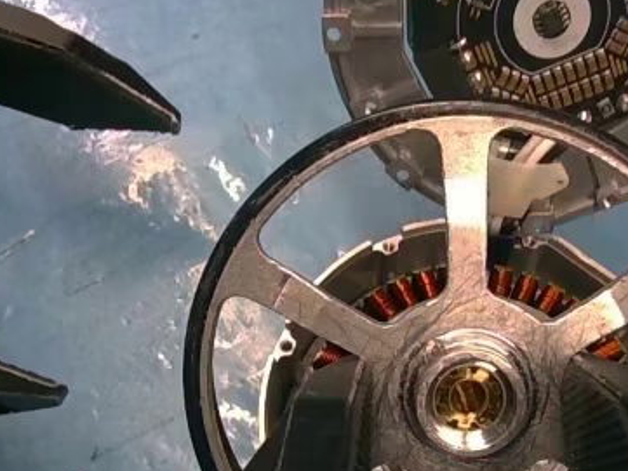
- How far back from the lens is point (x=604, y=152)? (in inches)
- 3.9 inches.
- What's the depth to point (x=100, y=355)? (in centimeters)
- 18.7 centimeters.
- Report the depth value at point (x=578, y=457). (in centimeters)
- 8.1 centimeters.
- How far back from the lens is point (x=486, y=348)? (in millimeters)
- 95 millimeters.
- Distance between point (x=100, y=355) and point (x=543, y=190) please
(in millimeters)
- 122 millimeters.
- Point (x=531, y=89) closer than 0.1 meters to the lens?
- No.
